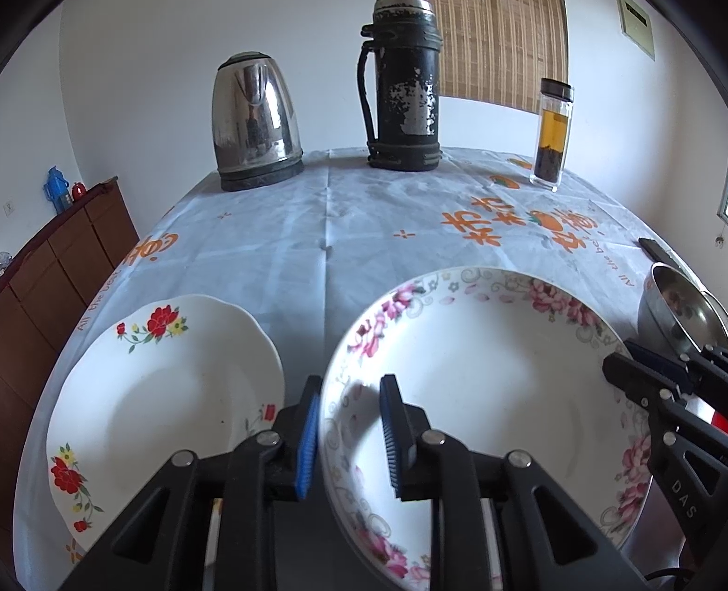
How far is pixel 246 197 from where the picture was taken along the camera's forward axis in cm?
39.4

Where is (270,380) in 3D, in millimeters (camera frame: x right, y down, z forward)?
(-44, 40, 126)

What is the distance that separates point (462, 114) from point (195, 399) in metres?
1.942

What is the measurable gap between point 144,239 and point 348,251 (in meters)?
0.311

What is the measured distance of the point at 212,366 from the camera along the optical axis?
0.503ft

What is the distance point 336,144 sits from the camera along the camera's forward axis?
1.557 metres

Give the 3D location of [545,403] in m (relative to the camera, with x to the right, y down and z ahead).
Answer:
(0.102, 0.058, 0.127)

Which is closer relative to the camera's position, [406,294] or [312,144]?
[406,294]

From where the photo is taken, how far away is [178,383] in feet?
0.483

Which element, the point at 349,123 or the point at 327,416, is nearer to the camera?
the point at 327,416

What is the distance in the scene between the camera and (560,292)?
14.5 centimetres

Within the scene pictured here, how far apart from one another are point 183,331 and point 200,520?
14.5cm

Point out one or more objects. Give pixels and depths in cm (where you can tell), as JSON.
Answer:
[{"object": "wooden cabinet", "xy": [58, 273]}, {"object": "steel kettle", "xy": [254, 128], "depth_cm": 38.3}, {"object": "worn black flask", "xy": [403, 86], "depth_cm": 35.7}, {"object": "steel bowl", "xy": [678, 310]}, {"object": "glass tea bottle", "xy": [552, 133]}]

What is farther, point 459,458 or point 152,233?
point 152,233

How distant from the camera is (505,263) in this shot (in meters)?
0.243

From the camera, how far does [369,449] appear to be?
110mm

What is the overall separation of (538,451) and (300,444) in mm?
119

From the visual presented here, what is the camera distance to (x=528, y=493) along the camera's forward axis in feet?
0.156
